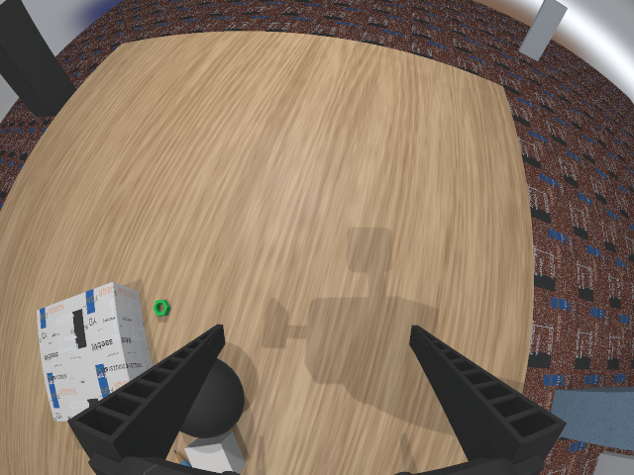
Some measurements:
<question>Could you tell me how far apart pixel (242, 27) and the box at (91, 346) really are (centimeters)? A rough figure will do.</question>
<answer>Close to 240 centimeters.</answer>
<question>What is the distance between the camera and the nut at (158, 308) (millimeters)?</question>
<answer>249 millimeters or so.</answer>
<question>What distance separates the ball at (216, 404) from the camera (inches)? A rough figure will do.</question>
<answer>Roughly 7 inches.</answer>
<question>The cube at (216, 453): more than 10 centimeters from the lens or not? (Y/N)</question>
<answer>Y.</answer>
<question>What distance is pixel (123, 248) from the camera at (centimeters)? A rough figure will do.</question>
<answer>I'd estimate 28 centimeters.</answer>
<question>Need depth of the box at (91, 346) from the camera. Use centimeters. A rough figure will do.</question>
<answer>Estimated at 19 centimeters.</answer>
